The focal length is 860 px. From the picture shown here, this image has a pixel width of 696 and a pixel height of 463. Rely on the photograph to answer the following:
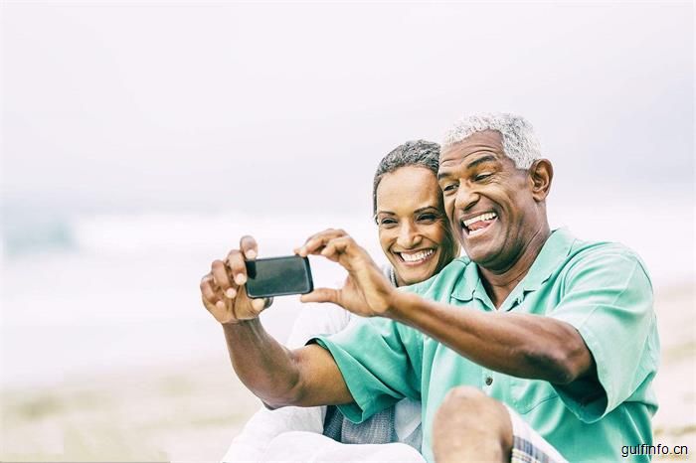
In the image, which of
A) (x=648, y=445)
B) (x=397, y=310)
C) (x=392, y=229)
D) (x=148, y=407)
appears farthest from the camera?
(x=148, y=407)

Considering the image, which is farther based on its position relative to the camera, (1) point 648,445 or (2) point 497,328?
(1) point 648,445

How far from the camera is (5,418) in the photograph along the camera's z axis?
11.1 m

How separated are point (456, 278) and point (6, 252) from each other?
59.2 ft

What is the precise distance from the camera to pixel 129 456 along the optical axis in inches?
274

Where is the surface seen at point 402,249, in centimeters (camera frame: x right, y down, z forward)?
(22, 7, 350)

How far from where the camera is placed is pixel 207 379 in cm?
1166

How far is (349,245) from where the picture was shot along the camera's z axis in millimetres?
2301

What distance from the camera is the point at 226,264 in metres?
2.71

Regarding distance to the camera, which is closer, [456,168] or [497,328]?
[497,328]

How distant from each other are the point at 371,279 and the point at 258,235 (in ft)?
66.3

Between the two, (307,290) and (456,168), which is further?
(456,168)

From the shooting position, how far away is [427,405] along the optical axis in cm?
302

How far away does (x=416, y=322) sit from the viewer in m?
2.29

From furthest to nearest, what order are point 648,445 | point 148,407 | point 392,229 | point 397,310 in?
1. point 148,407
2. point 392,229
3. point 648,445
4. point 397,310

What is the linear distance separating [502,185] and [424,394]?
31.6 inches

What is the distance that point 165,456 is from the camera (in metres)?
7.33

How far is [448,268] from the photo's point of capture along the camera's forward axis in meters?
3.29

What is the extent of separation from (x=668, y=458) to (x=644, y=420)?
95.6 inches

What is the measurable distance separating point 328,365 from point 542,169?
1.06 meters

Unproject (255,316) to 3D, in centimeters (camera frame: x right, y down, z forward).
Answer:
(-30, 28, 280)

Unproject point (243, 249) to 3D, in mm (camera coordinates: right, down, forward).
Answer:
(-325, 57, 2664)

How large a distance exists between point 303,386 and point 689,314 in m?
11.3
